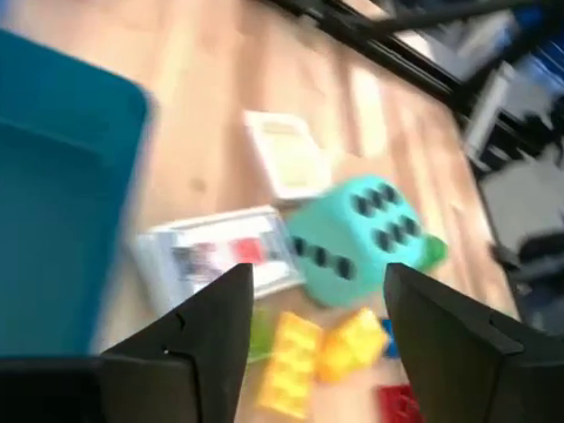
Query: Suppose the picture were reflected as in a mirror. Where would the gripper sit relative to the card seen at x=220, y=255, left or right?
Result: Left.
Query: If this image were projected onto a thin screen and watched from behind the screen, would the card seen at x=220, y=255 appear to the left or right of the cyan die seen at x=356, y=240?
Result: Right.
